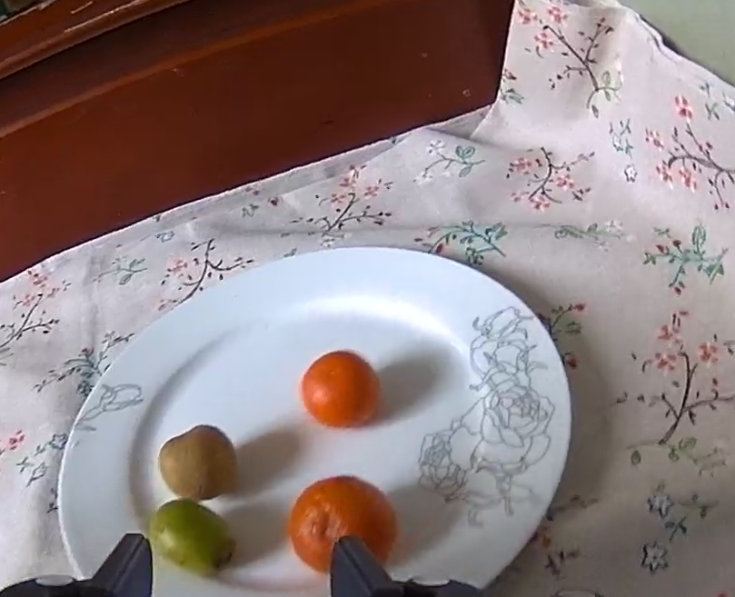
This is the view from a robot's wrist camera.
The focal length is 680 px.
distance from camera to point (518,405)? Tell me briefly. Answer: 24.2 cm.
distance from camera to point (168,481)? Tell me briefly. Answer: 23.2 cm.
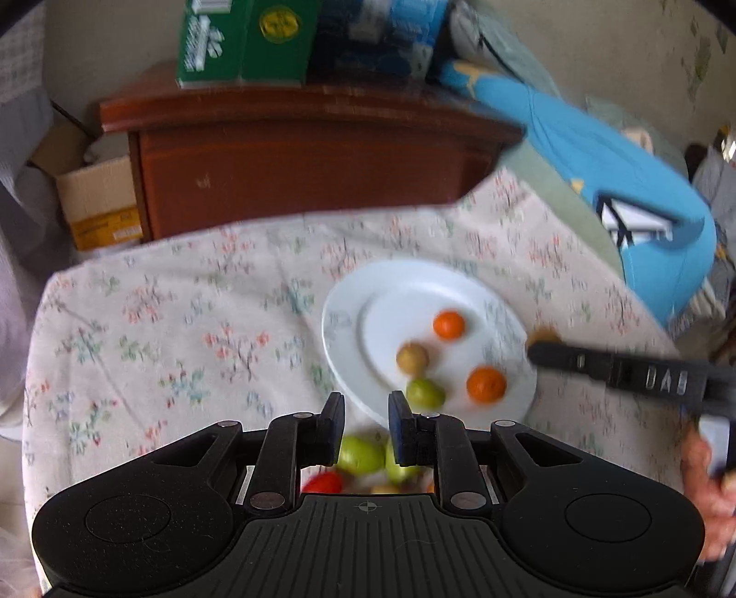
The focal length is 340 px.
distance from camera to point (540,526)? Tell me briefly. Answer: 4.9 cm.
distance from camera to point (180,307)? Tell me briefly. Answer: 27.5 cm.
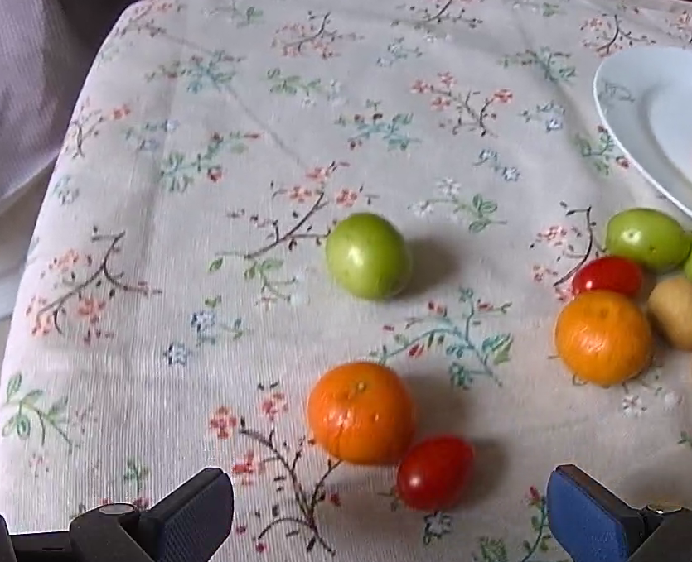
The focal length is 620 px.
distance from camera to point (483,515)? Tell me briefly. Answer: 17.6 cm.
distance from camera to point (377,557)? Tell me briefly. Answer: 16.6 cm.
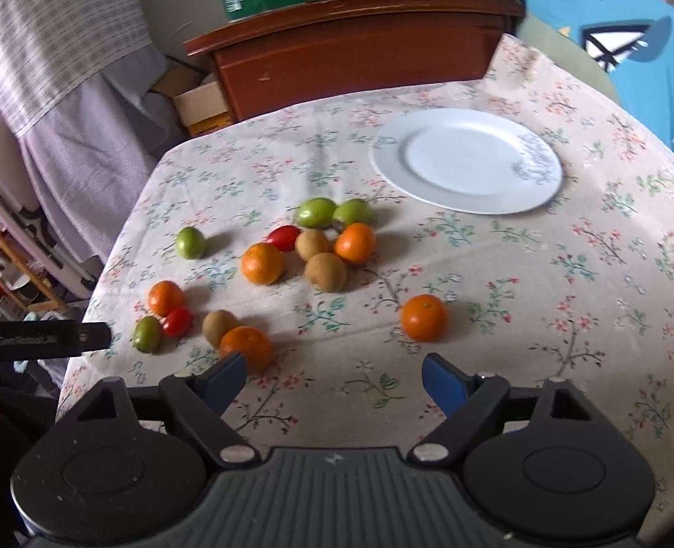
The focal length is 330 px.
distance from camera to point (308,519)? Tell me briefly. Answer: 4.0 cm.
distance from camera to point (113,181)? Tell me briefly. Answer: 53.9 cm.
